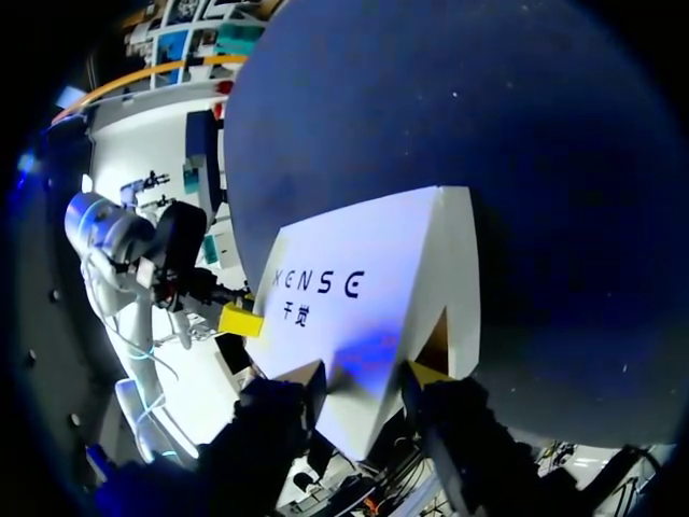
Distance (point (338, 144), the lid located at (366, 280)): 16.9 cm
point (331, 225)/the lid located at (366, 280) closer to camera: The lid located at (366, 280)
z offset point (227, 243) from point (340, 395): 234.6 cm
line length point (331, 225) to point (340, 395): 11.0 cm
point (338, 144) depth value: 20.5 cm
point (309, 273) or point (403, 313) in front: Point (403, 313)
